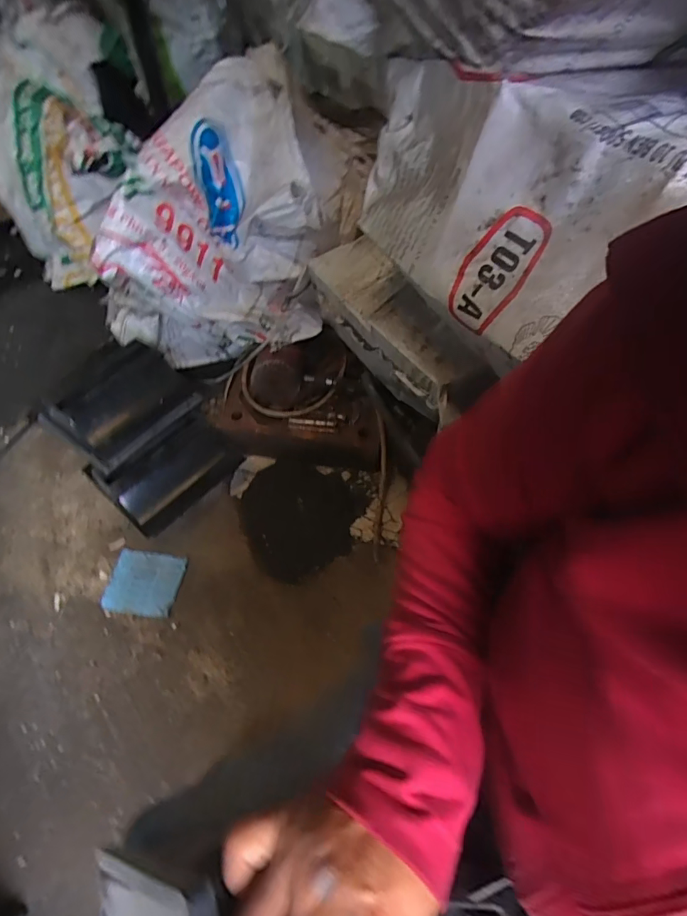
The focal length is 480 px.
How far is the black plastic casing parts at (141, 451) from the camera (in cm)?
98.8
